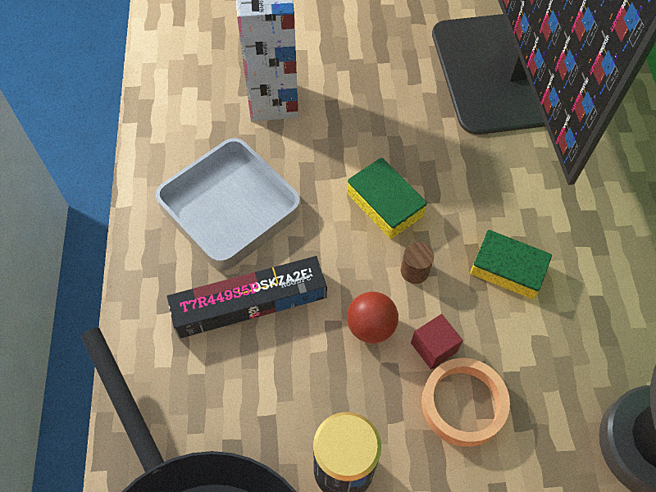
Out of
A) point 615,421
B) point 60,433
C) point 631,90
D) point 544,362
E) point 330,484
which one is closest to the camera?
point 330,484

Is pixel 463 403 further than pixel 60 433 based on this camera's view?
No

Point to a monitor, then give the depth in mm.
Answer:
(558, 64), 858 mm

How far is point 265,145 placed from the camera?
39.48 inches

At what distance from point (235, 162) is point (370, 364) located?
34.0cm

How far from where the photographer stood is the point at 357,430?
691 mm

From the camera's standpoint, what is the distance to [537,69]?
922 mm

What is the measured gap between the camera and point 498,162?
99.4 cm

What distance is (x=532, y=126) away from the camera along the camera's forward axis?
3.339 ft

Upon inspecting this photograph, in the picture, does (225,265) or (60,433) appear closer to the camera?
(225,265)

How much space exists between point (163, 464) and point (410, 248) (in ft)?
1.24

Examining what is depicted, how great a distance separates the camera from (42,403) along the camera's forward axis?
1522 mm

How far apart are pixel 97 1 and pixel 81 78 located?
0.974 ft

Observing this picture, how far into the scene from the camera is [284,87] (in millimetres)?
966

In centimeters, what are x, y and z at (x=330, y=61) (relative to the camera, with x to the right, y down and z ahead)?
(0.4, -28.1, 108.0)

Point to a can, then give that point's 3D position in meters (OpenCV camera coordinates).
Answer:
(345,453), at (0.017, 0.198, 0.681)

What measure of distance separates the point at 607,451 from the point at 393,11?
722 mm

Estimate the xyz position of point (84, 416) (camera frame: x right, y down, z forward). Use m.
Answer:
(-0.519, 0.364, 1.513)

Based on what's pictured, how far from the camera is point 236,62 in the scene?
1.08m
